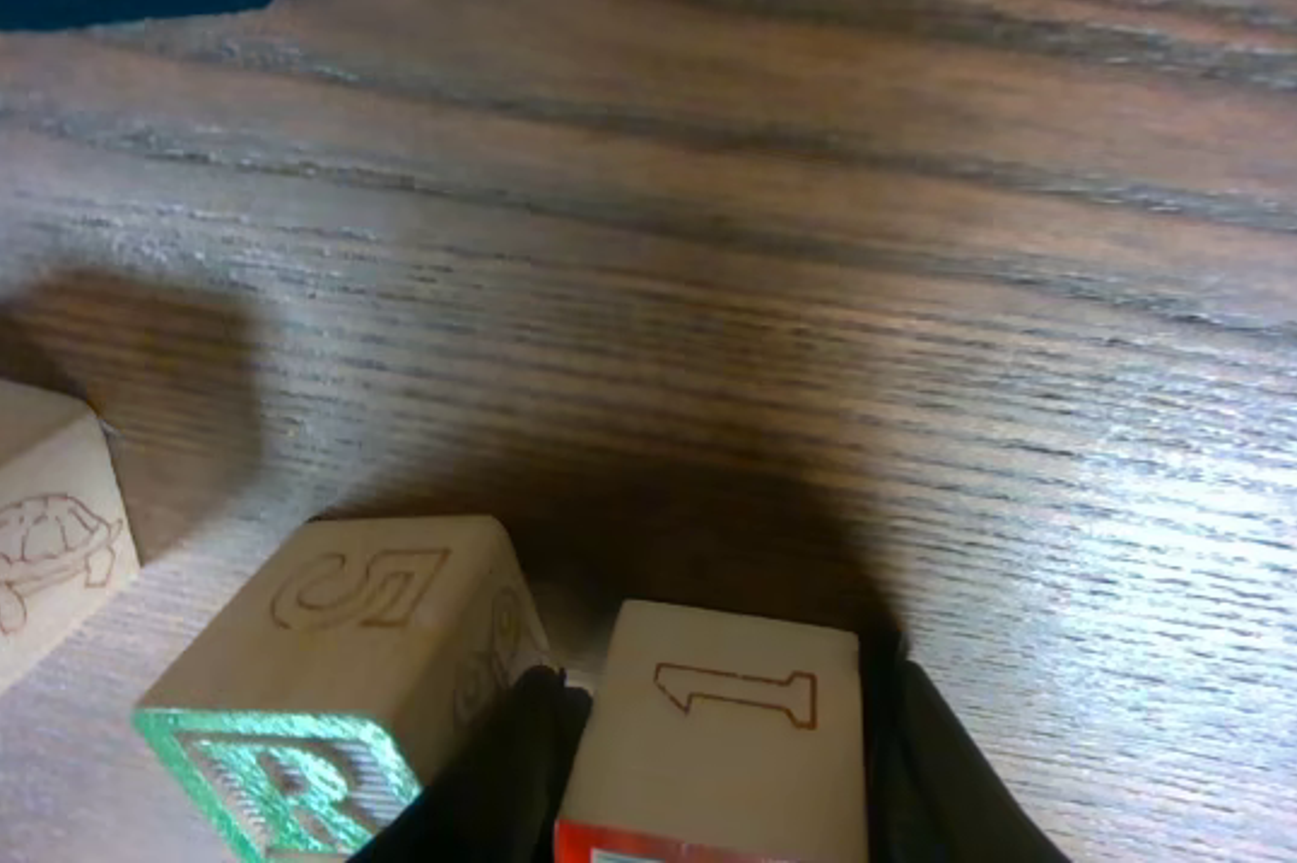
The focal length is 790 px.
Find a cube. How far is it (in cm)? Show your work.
Location: (719, 753)
Edges: (587, 731), (861, 731)
Size in pixels = 861 - 587 = 274 px
Actual size ~ 2.8 cm
Distance from the camera = focal length * actual size / size in pixels = 790 * 2.8 / 274 = 8.1 cm
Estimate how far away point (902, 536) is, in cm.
8.7
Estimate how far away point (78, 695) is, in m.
0.136
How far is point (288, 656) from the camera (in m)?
0.079
